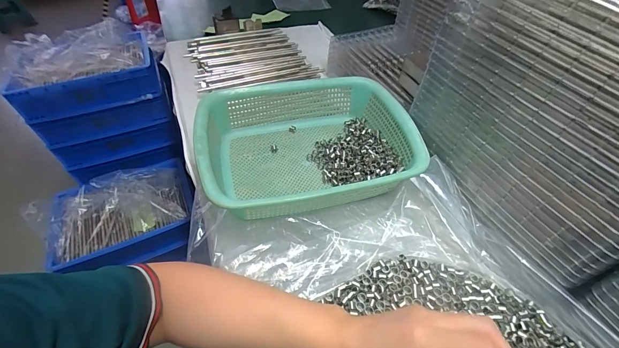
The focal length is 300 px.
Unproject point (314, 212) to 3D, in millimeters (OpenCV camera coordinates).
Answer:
(6, 54, 421)

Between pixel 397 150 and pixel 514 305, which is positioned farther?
pixel 397 150

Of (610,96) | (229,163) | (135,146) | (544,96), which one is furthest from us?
(135,146)

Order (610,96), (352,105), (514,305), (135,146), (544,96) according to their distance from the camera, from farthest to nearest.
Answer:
(135,146), (352,105), (514,305), (544,96), (610,96)

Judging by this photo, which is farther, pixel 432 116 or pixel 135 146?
pixel 135 146

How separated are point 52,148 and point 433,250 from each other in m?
1.21

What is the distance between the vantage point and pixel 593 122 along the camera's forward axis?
0.26 meters

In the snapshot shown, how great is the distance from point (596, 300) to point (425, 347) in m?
0.22

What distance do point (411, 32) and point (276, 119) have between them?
37.2 cm

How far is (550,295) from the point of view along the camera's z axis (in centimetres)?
32.6

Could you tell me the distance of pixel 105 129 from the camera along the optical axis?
3.402 feet

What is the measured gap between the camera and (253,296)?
0.953 feet

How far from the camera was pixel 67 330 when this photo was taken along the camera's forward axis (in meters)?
0.21

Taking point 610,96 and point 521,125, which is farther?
point 521,125

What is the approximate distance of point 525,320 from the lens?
0.32 meters

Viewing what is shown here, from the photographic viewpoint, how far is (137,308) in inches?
10.49

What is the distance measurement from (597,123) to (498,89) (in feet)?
0.30

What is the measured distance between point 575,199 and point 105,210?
1104 mm

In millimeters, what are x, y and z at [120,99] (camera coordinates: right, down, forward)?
(-611, -239, 983)

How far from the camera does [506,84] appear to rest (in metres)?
0.31

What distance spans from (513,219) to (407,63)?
0.28 m

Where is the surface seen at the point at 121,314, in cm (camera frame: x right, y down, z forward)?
(-15.5, 11.5, 25.1)

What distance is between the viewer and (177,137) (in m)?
1.16
